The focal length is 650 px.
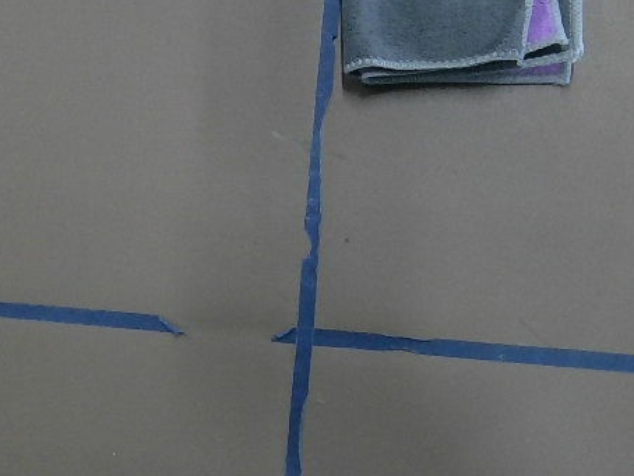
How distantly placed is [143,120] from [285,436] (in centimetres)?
21.0

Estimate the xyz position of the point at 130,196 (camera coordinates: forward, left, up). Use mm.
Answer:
(401, 115, 26)

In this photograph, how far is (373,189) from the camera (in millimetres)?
378

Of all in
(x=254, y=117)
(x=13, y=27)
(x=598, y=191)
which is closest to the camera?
(x=598, y=191)

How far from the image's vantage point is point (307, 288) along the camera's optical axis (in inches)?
15.01

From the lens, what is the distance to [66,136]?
41.0 cm

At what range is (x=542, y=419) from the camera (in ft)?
1.170

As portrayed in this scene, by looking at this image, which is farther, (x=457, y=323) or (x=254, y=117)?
(x=254, y=117)

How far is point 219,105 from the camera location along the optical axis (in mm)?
396

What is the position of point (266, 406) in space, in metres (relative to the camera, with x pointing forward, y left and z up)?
(0.381, 0.030, -0.099)

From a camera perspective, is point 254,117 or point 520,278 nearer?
point 520,278

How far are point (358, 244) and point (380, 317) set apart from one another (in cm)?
4.4

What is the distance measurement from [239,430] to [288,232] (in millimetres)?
120

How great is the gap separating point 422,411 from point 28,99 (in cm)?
31.0

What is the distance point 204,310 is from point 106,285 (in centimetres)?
6.4

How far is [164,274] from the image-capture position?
395 mm

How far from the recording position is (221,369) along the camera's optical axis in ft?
1.269

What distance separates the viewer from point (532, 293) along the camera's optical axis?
14.22 inches

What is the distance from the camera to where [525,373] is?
1.179ft

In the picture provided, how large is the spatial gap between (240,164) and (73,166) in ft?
0.353

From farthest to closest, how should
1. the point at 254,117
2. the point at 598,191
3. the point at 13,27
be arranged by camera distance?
the point at 13,27
the point at 254,117
the point at 598,191

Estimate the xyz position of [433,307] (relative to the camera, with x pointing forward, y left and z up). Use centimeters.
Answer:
(36.9, -6.7, -4.0)

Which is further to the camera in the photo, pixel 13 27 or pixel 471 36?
pixel 13 27
